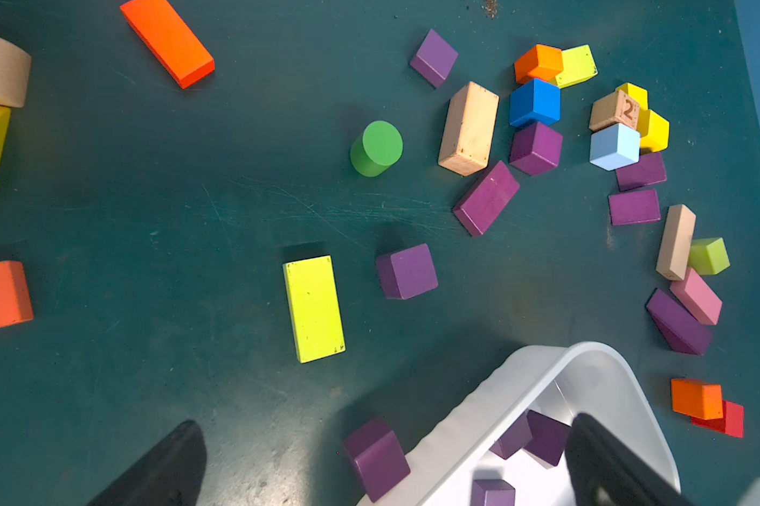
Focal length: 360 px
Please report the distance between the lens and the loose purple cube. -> Depth: 24.1 cm.
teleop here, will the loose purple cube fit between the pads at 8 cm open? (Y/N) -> Y.
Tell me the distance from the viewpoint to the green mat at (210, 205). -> Depth: 22.8 cm.
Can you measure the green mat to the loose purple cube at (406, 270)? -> My estimate is 13.1 cm.
